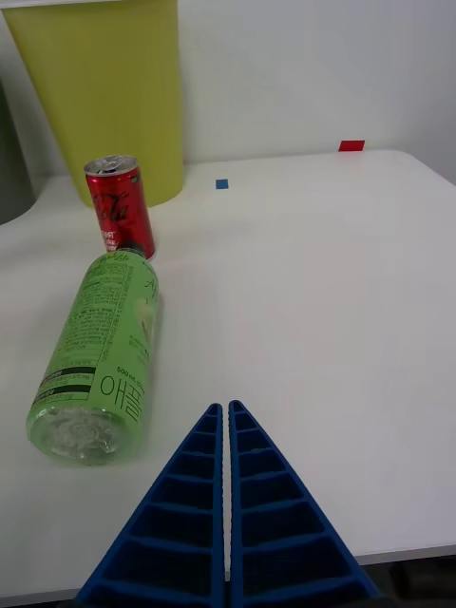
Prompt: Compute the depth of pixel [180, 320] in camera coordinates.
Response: 33.5 centimetres

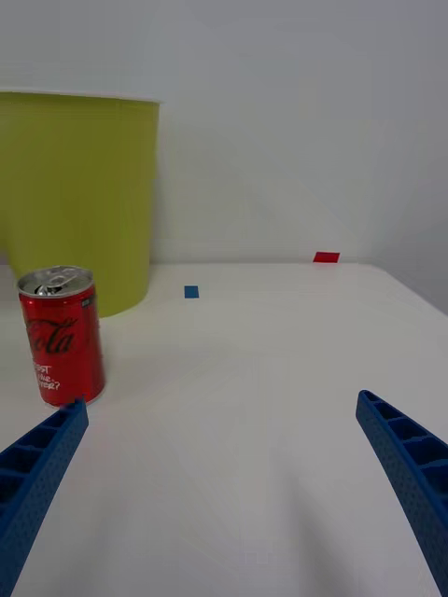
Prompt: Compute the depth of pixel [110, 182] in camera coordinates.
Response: 35.9 centimetres

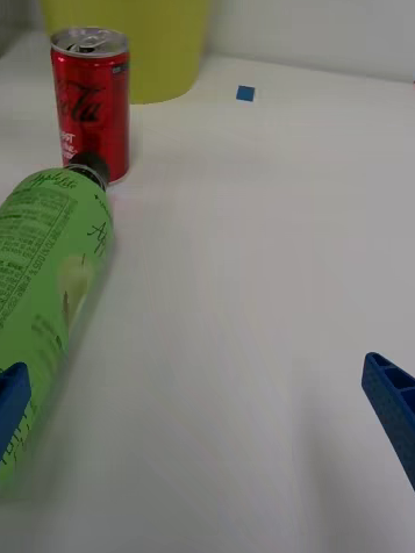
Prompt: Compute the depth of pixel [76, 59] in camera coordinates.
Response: 27.5 centimetres

